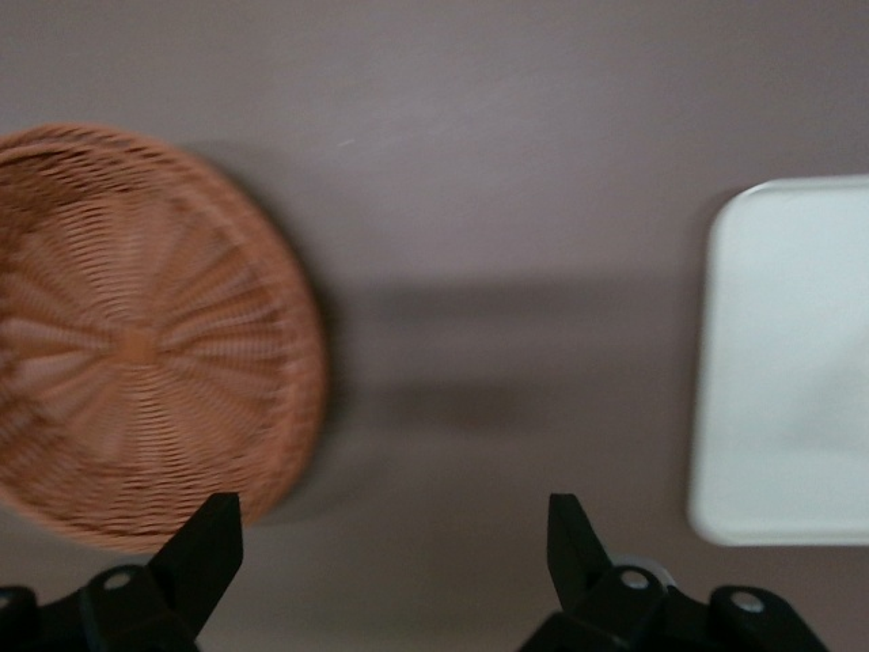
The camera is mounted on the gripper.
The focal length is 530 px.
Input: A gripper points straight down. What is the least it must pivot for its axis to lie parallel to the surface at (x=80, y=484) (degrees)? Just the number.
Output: 37
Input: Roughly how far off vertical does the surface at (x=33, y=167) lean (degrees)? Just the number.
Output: 32
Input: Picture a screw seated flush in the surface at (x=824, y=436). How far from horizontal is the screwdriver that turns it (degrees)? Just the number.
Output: 90
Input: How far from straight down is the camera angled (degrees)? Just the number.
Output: 14
